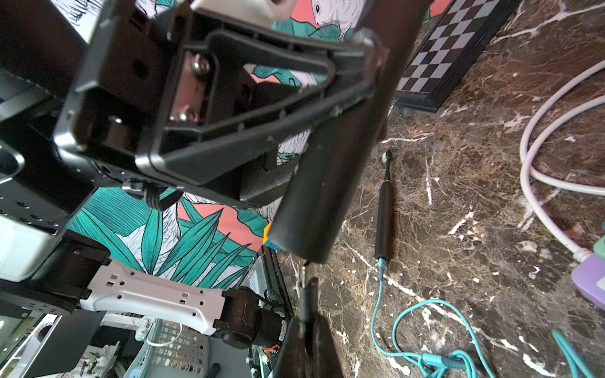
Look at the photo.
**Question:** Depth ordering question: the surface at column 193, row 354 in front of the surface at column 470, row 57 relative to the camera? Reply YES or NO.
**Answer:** NO

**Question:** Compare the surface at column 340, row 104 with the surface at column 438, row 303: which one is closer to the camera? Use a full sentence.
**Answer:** Of the surface at column 340, row 104 and the surface at column 438, row 303, the one in front from the camera's view is the surface at column 340, row 104.

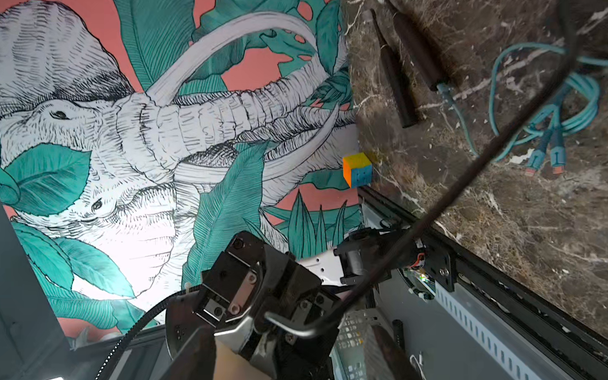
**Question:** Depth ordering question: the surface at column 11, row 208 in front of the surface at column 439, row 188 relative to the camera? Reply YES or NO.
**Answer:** NO

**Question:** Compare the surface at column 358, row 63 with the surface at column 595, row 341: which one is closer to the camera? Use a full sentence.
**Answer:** Of the surface at column 358, row 63 and the surface at column 595, row 341, the one in front from the camera's view is the surface at column 595, row 341.

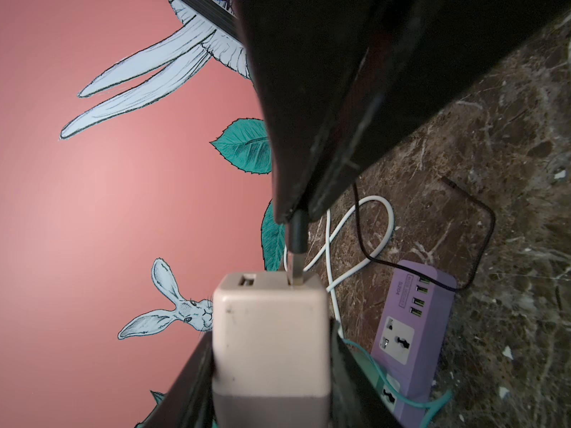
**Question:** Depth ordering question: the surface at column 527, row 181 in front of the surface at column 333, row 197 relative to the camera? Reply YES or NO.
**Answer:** NO

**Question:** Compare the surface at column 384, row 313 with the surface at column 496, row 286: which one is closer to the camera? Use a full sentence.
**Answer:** Of the surface at column 384, row 313 and the surface at column 496, row 286, the one in front from the camera's view is the surface at column 496, row 286.

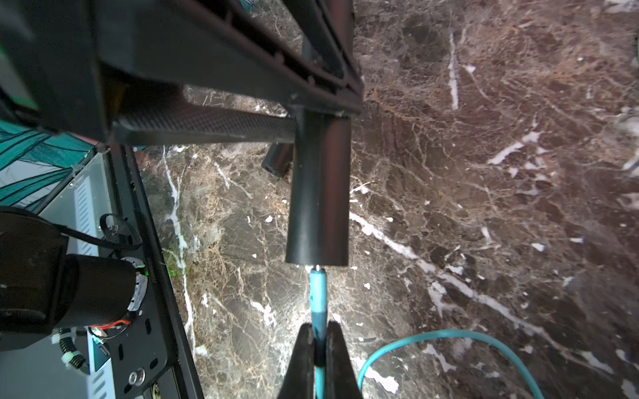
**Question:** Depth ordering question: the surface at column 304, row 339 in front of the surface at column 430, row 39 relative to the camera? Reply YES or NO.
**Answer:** YES

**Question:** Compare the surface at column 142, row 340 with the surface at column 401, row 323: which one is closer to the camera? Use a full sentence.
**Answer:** Of the surface at column 142, row 340 and the surface at column 401, row 323, the one in front from the camera's view is the surface at column 401, row 323.

